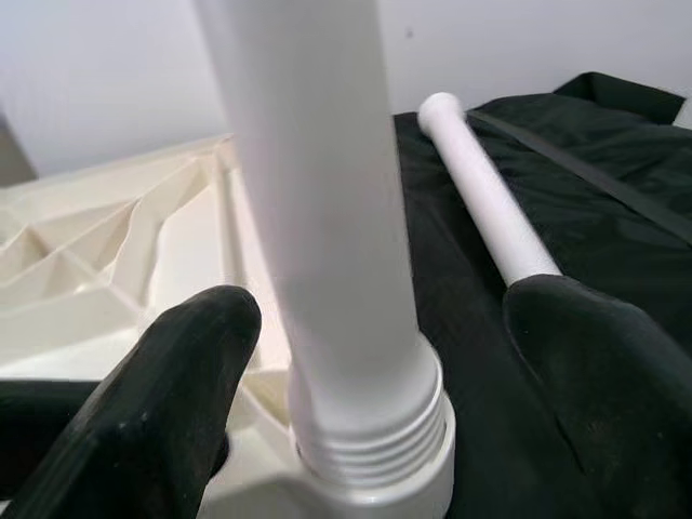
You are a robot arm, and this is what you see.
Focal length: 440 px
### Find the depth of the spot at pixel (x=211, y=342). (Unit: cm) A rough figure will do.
8 centimeters

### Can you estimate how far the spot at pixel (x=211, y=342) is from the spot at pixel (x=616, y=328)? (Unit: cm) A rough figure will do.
7 centimeters

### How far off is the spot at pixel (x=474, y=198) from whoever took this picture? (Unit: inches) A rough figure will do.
11 inches

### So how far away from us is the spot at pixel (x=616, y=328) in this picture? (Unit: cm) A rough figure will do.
7 centimeters

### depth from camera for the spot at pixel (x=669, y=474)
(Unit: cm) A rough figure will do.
6 centimeters

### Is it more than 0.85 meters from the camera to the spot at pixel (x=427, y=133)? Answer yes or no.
No

